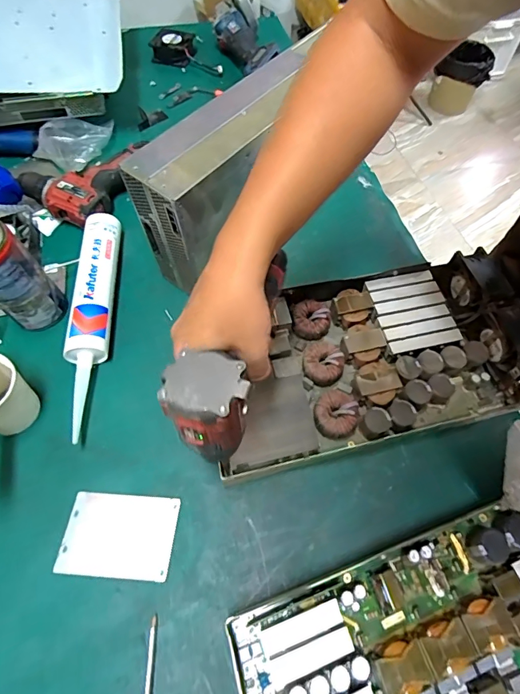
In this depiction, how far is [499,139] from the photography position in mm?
1869

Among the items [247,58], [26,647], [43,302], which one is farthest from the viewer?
[247,58]

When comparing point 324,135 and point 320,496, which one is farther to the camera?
point 320,496

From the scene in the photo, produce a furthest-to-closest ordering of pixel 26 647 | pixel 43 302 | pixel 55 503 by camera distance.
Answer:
pixel 43 302, pixel 55 503, pixel 26 647

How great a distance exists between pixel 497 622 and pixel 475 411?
0.21 metres

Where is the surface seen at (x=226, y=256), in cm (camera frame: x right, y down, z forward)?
(-2.4, -7.3, 31.9)

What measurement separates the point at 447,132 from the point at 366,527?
2064mm

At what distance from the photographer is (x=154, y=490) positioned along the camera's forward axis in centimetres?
48.0

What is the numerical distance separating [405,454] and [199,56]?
0.94m

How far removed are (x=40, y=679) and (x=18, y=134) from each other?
72.4cm

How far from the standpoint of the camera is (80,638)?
0.43 m

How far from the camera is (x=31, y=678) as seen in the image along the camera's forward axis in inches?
16.52

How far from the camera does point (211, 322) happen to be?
32.7cm

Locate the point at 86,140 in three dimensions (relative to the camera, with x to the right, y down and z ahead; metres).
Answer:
(-0.295, -0.360, 0.690)

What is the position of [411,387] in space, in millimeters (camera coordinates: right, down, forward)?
(180, 42, 487)

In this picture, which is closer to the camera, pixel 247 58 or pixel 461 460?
pixel 461 460

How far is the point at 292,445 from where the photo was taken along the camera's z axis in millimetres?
457

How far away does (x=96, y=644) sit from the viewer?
1.401 ft

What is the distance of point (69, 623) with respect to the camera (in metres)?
0.43

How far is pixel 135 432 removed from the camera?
19.89 inches

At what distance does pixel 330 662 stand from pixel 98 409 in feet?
1.11

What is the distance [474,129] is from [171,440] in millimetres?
2238

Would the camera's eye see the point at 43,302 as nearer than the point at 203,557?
No
